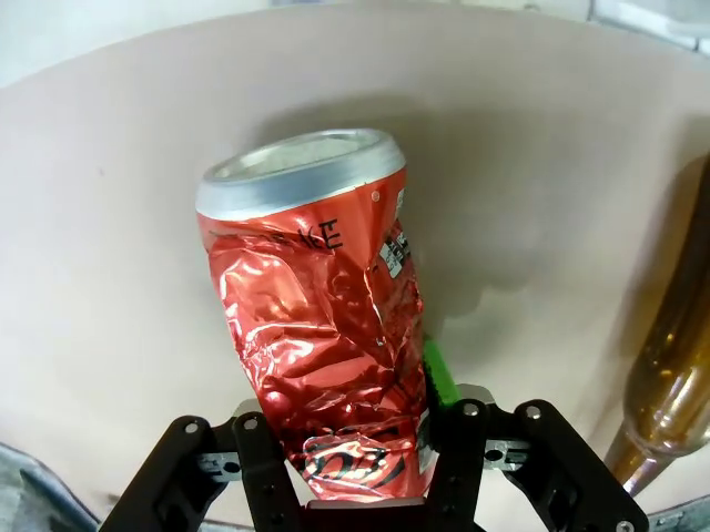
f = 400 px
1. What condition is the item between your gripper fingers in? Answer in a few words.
Crumpled and dented
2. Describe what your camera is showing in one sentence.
A dented, shiny red can with a silver rim is held between black gripper fingers above a pale surface, with a brown glass bottle at the right edge.
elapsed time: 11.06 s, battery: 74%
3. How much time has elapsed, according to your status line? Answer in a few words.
11.06 s
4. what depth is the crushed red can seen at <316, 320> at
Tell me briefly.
Maybe 91 mm.
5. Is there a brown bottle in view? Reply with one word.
Yes
